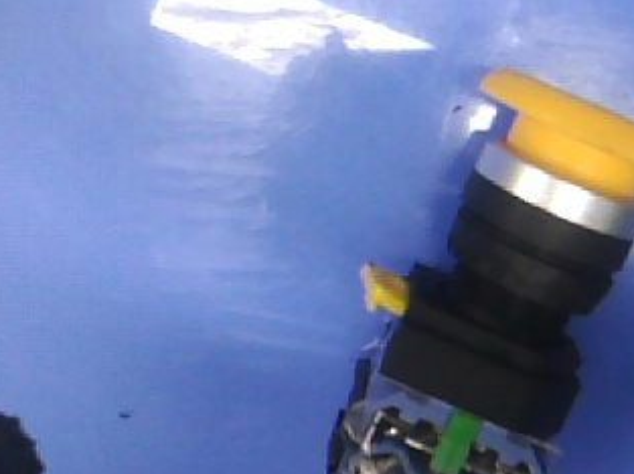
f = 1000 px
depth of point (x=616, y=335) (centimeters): 17.3
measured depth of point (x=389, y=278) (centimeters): 17.2
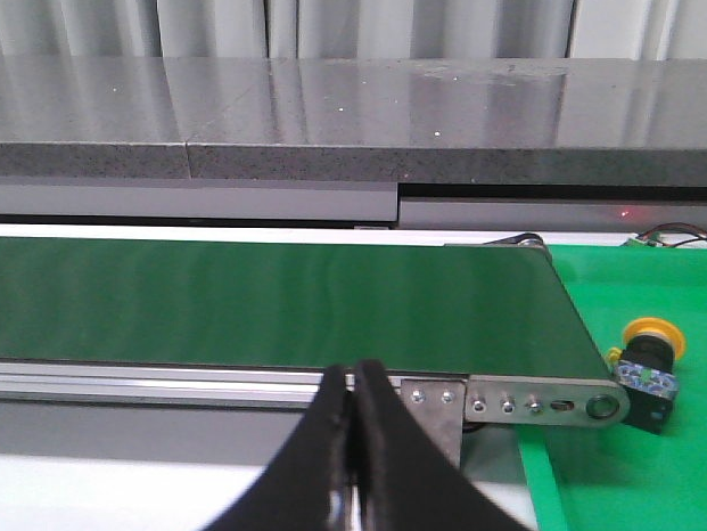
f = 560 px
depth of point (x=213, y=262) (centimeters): 41.0
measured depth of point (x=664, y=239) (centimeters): 56.8
